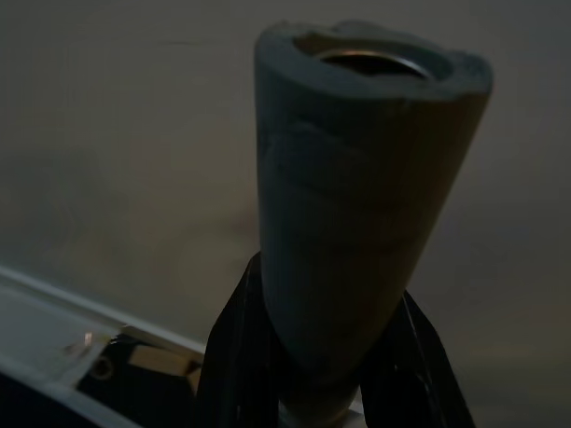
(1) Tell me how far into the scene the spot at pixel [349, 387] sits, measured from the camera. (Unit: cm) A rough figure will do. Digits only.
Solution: 8
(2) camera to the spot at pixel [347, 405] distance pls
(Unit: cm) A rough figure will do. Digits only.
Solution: 9
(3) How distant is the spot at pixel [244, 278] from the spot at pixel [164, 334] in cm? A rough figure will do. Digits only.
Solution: 76
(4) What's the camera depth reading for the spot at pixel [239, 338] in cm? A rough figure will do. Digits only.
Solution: 6
